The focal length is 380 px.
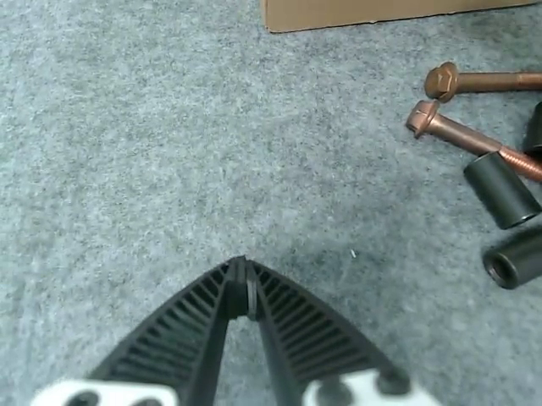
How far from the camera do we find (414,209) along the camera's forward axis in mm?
188

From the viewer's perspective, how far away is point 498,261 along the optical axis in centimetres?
17.0

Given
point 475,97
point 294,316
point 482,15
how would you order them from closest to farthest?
point 294,316 < point 475,97 < point 482,15

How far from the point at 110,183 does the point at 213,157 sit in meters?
0.05

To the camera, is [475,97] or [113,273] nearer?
[113,273]

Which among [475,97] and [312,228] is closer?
[312,228]

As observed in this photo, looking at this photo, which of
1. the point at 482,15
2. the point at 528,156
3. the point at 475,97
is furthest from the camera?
the point at 482,15

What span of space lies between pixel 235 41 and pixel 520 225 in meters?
0.19

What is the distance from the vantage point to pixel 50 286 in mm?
172

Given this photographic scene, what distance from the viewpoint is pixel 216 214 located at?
187mm

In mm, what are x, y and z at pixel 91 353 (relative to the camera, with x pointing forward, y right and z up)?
(160, -74, -63)

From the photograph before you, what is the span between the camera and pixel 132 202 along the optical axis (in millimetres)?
190

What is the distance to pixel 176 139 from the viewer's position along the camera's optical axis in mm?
206

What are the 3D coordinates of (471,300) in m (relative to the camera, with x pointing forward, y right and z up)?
(0.169, 0.089, -0.043)

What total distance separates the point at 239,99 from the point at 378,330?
0.14 m

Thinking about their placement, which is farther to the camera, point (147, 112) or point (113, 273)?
point (147, 112)

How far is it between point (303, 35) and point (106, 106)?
0.13 metres

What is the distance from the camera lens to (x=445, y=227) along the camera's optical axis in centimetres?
18.4

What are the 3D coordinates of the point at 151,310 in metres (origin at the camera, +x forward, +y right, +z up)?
(0.167, -0.052, -0.047)

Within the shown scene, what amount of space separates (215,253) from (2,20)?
0.22 m

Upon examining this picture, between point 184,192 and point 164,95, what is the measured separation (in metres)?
0.07

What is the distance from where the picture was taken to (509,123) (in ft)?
0.69

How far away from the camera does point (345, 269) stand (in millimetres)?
175
